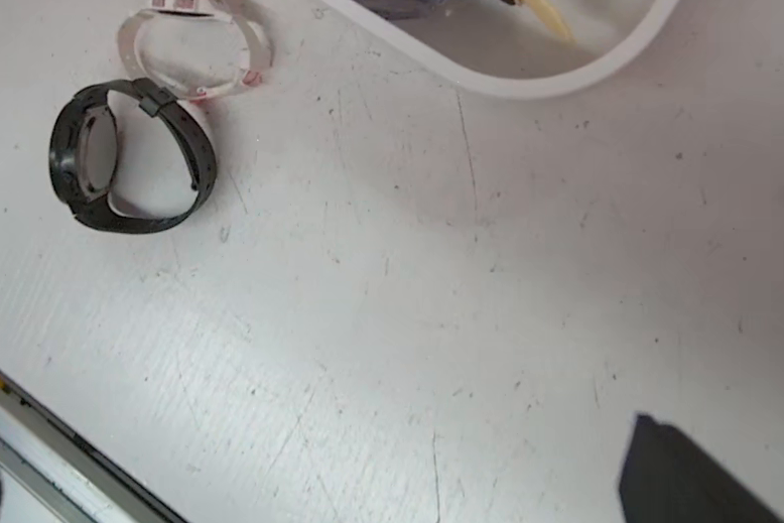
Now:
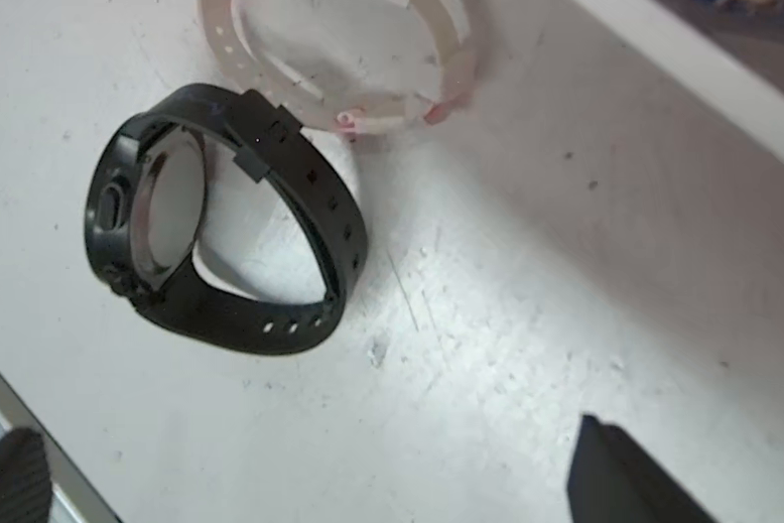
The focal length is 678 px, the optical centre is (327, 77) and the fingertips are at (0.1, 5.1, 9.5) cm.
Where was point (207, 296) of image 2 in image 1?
[118, 218]
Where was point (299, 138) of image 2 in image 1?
[175, 104]
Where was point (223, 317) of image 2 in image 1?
[130, 223]
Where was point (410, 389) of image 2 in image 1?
[244, 249]
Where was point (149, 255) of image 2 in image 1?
[87, 182]
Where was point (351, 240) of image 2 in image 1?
[206, 154]
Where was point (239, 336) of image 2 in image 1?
[140, 229]
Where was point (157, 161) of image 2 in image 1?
[90, 122]
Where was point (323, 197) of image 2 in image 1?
[190, 129]
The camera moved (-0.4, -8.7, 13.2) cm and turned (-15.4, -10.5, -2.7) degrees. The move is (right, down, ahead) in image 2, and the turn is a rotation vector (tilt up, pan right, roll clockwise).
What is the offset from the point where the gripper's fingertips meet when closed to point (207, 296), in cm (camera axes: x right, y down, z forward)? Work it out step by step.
Same point in image 1: (118, 218)
Lens distortion: small
With the camera's turn undone = (118, 218) rotated by (15.4, 10.5, 2.7) degrees = (249, 25)
Disparity in y = 25 - 296 = -271 px
Pixels from centre = 25 - 77 = -52 px
Depth = (focal length * move down - pixels from centre * move ahead) / disparity = (678 * (-8.7) - (-52) * 13.2) / (-271) = (-5898.6 - (-686.4)) / (-271) = -5212.2 / (-271) = 19.2 cm
Right of the camera ≈ -3.4 cm
Down from the camera ≈ 5.8 cm
From the fingertips = (right, down, depth) - fingertips = (-3.4, 5.8, 19.2) - (0.1, 5.1, 9.5) = (-3.5, 0.7, 9.7) cm
Between the fingers? no
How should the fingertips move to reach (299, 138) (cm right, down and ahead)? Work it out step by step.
Same point in image 1: (175, 104)
Lens distortion: small
With the camera's turn undone = (175, 104) rotated by (15.4, 10.5, 2.7) degrees = (303, -84)
Disparity in y = -84 - 138 = -222 px
Pixels from centre = -84 - 77 = -161 px
Depth = (focal length * move down - pixels from centre * move ahead) / disparity = (678 * (-8.7) - (-161) * 13.2) / (-222) = (-5898.6 - (-2125.2)) / (-222) = -3773.4 / (-222) = 17.0 cm
Right of the camera = (x - centre x) * depth / focal length = (299 - 327) * 17.0 / 678 = -0.7 cm
Down from the camera = (y - centre y) * depth / focal length = (138 - 77) * 17.0 / 678 = 1.5 cm
From the fingertips = (right, down, depth) - fingertips = (-0.7, 1.5, 17.0) - (0.1, 5.1, 9.5) = (-0.8, -3.6, 7.5) cm
Between the fingers? no
